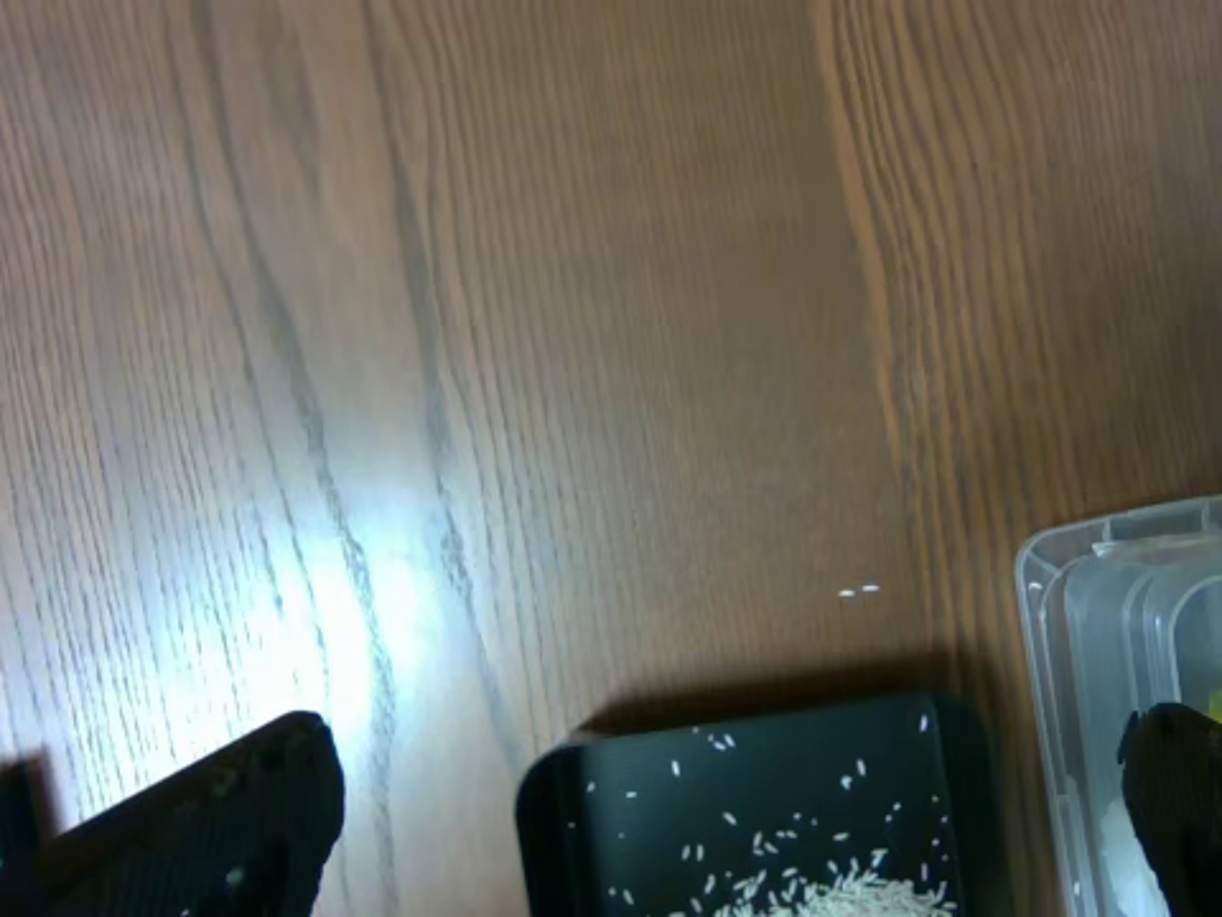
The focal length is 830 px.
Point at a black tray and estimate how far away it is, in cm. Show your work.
Position in the image: (767, 767)
Edge pixels: (518, 804), (996, 804)
Span in pixels = 996 - 518 = 478 px
Actual span ~ 20.8 cm
Distance = focal length * actual span / span in pixels = 830 * 20.8 / 478 = 36.1 cm
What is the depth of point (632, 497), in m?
0.361
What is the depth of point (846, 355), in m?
0.366
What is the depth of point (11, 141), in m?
0.351
